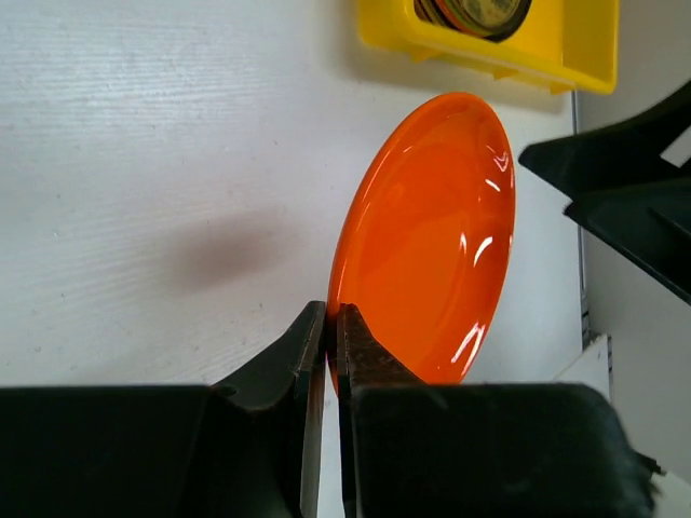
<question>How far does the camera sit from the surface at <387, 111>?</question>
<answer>~36.3cm</answer>
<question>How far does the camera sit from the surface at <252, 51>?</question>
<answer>~28.3cm</answer>
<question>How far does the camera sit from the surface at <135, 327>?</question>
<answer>~25.0cm</answer>
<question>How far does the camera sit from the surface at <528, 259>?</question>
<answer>~53.4cm</answer>
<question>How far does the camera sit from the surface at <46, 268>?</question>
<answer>~22.1cm</answer>
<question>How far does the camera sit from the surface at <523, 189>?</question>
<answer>~51.1cm</answer>
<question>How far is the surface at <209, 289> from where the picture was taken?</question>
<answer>~27.8cm</answer>
